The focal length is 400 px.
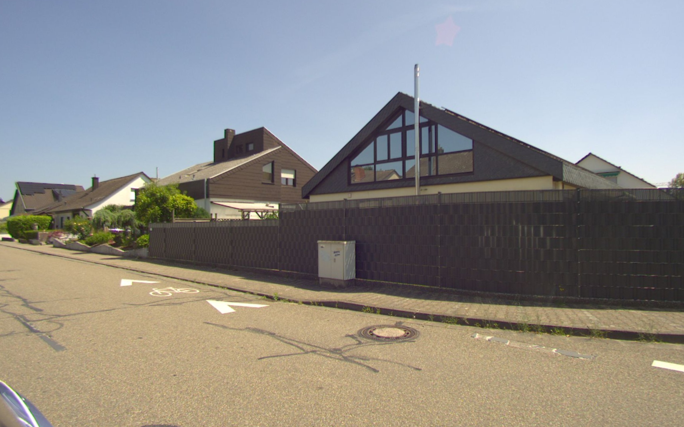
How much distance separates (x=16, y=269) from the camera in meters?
13.2

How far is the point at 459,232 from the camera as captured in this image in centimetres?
752

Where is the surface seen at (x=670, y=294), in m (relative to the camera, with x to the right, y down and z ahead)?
(5.17, 1.24, 6.25)

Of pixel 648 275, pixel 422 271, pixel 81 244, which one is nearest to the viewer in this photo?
pixel 648 275

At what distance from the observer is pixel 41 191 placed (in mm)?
74841

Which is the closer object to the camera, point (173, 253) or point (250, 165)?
point (173, 253)

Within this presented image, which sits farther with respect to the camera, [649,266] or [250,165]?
[250,165]

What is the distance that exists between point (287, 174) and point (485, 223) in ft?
77.1

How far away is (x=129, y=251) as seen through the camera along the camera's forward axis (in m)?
18.7

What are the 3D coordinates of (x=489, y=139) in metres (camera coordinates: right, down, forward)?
(5.14, -2.50, 13.89)

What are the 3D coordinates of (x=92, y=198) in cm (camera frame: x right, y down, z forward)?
(-2575, -152, 4142)

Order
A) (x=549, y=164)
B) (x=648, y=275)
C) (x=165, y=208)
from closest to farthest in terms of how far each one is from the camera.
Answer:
1. (x=648, y=275)
2. (x=549, y=164)
3. (x=165, y=208)

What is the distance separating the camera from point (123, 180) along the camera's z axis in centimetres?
4289

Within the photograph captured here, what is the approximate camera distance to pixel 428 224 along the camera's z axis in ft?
26.3

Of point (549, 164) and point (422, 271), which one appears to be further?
point (549, 164)

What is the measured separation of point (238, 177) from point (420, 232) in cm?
1873

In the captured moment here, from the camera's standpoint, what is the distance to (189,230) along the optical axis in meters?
14.8

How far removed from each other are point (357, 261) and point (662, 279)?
218 inches

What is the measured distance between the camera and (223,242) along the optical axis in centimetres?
1319

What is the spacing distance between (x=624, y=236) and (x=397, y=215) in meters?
3.99

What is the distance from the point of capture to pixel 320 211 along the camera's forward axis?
10.1m

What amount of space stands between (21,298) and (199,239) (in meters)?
6.75

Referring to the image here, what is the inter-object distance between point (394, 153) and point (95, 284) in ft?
38.3
